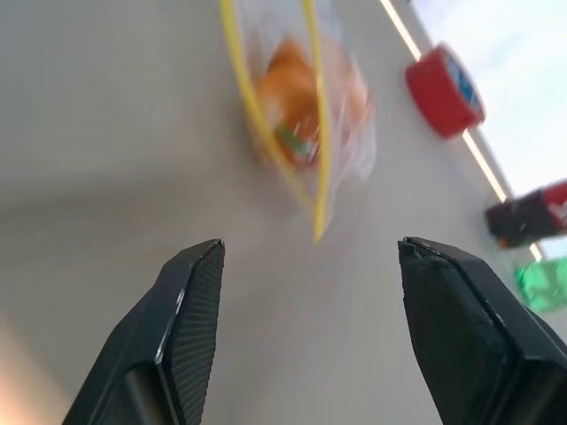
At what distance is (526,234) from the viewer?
15.37 inches

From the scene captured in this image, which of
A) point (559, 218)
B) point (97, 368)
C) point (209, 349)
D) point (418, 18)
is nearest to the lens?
point (97, 368)

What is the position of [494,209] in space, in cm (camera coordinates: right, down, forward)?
(26.6, -0.5, 42.5)

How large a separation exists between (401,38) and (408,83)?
95 mm

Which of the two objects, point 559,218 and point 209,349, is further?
point 559,218

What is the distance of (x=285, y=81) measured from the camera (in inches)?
6.48

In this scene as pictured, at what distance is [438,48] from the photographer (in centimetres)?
41.6

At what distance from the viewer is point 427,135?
400mm

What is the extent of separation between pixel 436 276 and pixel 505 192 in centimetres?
56.2

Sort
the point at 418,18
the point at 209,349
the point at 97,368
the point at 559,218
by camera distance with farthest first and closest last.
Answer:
the point at 418,18 → the point at 559,218 → the point at 209,349 → the point at 97,368

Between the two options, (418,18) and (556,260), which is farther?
(418,18)

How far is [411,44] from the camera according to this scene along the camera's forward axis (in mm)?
486

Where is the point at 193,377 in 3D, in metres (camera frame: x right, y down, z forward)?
(-0.017, 0.033, 0.070)

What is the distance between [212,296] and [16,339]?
55 millimetres

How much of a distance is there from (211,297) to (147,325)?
25mm

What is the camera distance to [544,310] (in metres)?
0.40

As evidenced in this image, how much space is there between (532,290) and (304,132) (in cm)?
39.3

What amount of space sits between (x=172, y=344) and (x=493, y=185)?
560mm

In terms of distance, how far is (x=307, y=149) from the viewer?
0.17m

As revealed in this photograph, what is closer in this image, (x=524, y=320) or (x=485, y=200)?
(x=524, y=320)

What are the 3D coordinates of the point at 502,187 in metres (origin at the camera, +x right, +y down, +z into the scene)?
(0.348, -0.041, 0.535)

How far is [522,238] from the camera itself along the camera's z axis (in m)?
0.40

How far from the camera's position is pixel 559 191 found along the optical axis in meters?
0.36
